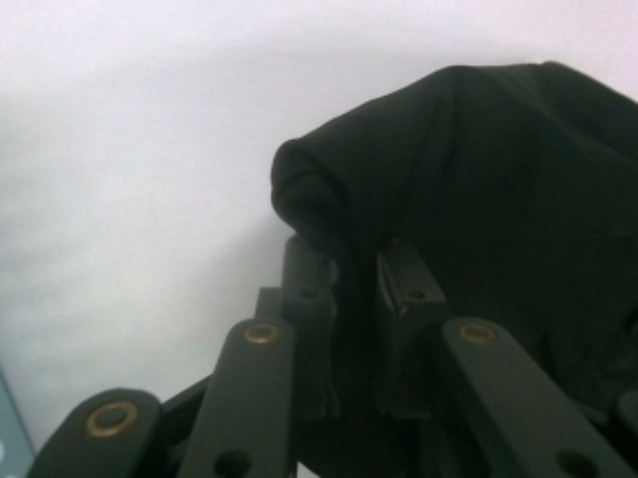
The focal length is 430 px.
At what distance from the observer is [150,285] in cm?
18.2

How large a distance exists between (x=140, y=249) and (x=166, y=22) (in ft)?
0.317

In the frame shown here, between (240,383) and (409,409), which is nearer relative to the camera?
(240,383)

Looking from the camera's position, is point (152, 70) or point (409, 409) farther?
point (152, 70)

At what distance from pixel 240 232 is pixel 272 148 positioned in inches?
1.54

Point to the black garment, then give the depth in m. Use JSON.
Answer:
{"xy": [519, 200], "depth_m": 0.168}

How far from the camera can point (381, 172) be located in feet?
0.419

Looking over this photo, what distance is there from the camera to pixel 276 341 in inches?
2.75

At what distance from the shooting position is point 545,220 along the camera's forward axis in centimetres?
17.0

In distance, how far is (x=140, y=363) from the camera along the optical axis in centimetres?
18.2

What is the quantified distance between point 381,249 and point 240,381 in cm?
6.1

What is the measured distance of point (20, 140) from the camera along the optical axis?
0.170m

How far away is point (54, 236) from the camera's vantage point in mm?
174

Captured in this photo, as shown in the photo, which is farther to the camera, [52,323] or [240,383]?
[52,323]

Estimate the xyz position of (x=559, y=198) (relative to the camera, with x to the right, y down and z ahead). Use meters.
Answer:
(0.093, -0.016, 0.171)

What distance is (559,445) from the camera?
1.99 inches

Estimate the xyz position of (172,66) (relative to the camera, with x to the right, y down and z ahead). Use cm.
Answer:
(-6.2, -7.3, 18.0)

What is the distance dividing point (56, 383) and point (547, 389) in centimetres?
18.7
